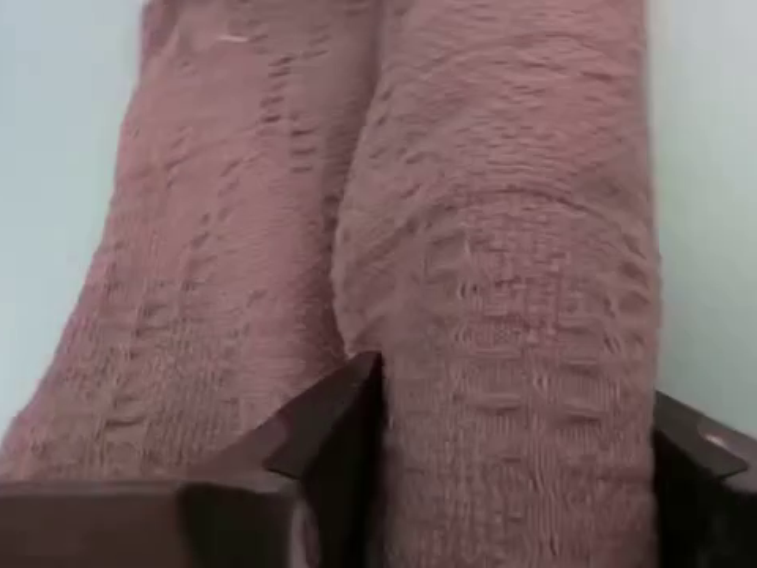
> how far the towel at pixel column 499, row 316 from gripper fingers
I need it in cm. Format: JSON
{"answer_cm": 4.0}
